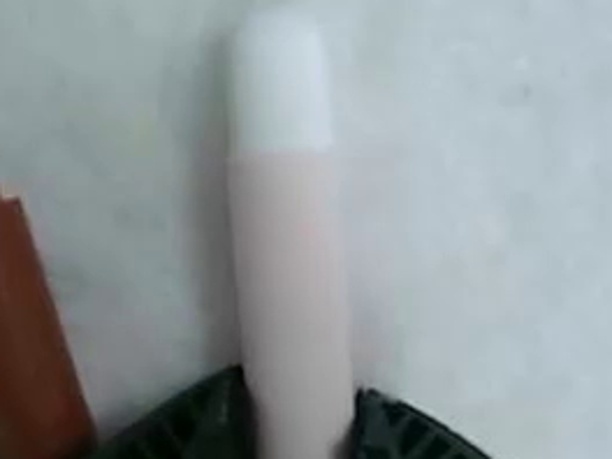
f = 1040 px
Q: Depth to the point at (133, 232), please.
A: Maybe 5.2 inches.
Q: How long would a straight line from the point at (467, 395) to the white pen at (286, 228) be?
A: About 1.3 inches.
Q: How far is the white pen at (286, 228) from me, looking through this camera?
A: Maybe 5.0 inches.
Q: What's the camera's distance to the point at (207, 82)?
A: I'd estimate 5.1 inches.
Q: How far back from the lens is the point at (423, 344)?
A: About 5.3 inches from the camera.
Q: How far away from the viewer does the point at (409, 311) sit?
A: It's about 5.3 inches away.
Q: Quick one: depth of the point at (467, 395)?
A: The camera is 5.3 inches from the point at (467, 395).
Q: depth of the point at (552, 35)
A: Approximately 5.2 inches.
